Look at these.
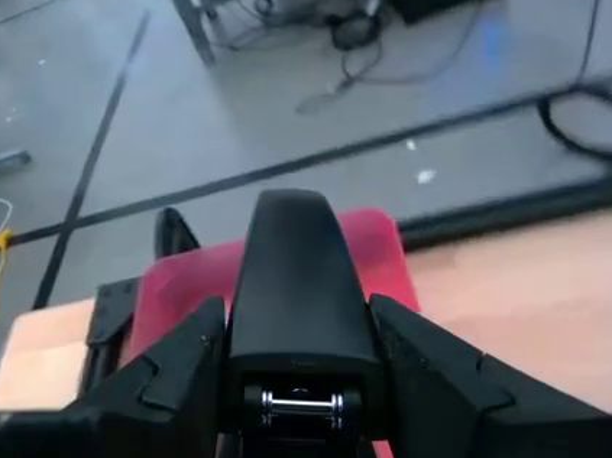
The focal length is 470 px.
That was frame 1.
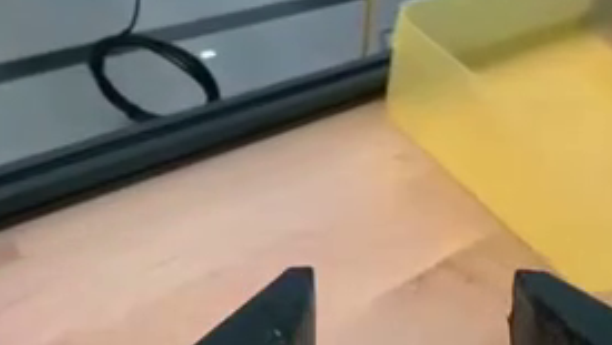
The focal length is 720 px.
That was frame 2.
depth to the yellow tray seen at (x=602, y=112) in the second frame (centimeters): 48.7
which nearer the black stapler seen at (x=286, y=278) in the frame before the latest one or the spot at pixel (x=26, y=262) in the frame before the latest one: black stapler seen at (x=286, y=278) in the frame before the latest one
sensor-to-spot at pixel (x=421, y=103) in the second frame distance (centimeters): 40.3
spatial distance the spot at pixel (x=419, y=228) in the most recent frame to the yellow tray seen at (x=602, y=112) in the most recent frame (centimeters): 19.9
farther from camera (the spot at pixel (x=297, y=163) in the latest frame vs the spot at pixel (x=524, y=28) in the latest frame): spot at pixel (x=524, y=28) in the latest frame
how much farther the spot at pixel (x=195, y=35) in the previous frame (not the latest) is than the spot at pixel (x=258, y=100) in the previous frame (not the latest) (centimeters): 38.8
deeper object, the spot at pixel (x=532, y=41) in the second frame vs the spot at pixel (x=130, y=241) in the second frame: spot at pixel (x=532, y=41) in the second frame
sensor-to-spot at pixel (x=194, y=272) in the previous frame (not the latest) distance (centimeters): 35.2
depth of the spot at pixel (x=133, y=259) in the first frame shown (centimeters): 169.6
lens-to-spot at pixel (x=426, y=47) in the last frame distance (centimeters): 38.3
